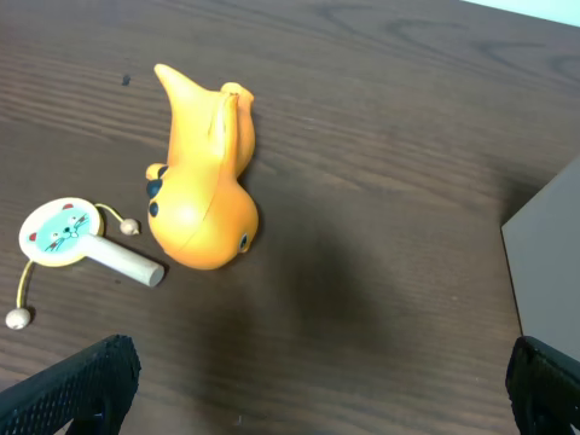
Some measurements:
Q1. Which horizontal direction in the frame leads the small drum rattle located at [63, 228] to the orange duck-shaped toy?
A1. Right.

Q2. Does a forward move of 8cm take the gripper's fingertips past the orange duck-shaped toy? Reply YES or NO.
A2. NO.

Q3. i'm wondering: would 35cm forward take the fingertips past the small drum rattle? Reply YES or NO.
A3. YES.

